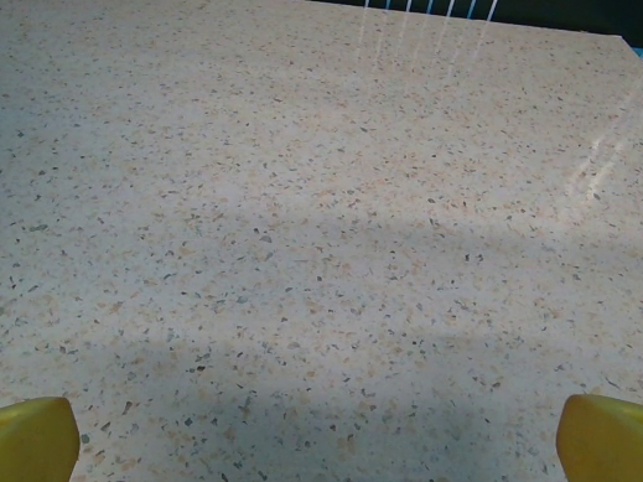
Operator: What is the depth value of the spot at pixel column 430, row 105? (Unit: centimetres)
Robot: 31.7 cm.
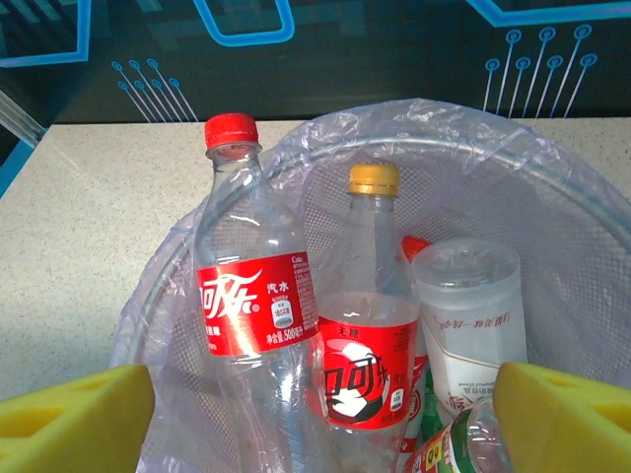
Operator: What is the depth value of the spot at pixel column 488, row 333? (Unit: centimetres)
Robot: 23.8 cm.
